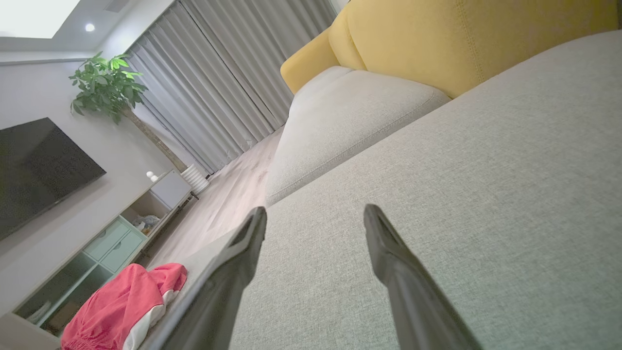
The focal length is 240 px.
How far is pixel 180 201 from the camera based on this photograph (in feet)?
9.171

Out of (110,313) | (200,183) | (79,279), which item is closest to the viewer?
(110,313)

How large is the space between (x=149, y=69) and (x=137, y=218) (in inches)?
87.94

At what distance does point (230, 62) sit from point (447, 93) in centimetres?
348.3

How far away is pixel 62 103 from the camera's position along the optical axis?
8.105ft

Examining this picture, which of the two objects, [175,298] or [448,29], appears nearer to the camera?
[175,298]

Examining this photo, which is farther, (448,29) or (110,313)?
(448,29)

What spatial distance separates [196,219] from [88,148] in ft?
4.832

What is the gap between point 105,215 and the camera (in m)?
2.364

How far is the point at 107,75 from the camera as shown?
264.6 cm

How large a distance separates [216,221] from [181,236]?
0.523 meters

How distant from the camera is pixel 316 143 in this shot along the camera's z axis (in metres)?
0.690

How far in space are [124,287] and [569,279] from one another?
1.905ft

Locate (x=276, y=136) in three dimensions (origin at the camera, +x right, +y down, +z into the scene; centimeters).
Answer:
(-48.2, -78.9, 326.7)

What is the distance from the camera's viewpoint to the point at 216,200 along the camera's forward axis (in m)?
2.517

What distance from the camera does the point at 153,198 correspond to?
2555mm

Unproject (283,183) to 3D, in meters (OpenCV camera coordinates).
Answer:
(-0.080, -0.032, 0.669)

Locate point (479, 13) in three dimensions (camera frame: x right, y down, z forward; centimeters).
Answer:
(30.9, -33.4, 42.6)

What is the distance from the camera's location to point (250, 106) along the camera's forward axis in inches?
141.86

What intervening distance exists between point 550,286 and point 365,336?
0.122 meters

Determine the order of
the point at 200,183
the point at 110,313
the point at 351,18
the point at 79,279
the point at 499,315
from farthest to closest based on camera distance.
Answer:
the point at 200,183
the point at 79,279
the point at 351,18
the point at 110,313
the point at 499,315

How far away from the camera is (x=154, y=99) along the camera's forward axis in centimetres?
352.8

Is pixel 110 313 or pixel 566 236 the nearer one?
pixel 566 236
